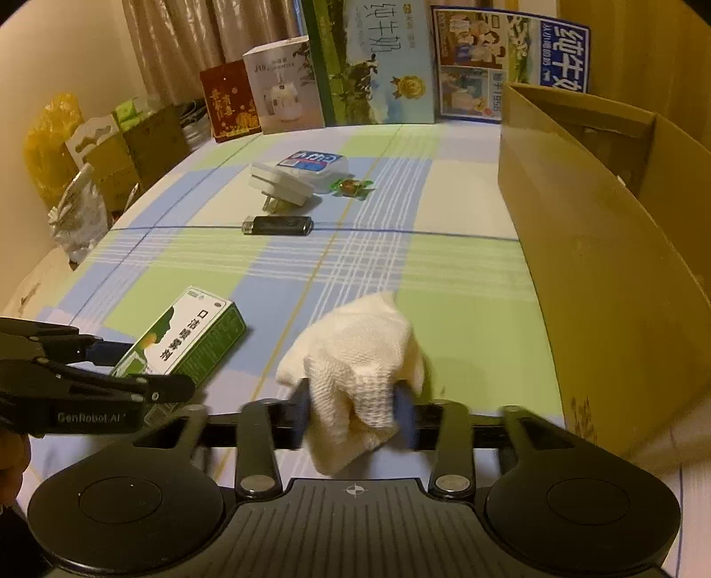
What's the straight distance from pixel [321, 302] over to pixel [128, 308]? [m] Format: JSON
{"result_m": 0.215}
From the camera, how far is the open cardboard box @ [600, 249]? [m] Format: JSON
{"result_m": 0.123}
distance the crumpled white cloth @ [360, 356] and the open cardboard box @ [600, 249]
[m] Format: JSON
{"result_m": 0.122}
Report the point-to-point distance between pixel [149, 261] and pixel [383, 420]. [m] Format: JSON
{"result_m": 0.356}
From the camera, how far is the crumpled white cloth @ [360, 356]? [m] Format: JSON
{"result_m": 0.131}
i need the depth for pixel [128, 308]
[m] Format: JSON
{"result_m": 0.292}
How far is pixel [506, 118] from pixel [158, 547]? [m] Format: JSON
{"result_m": 0.366}
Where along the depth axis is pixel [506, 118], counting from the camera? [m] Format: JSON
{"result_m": 0.263}
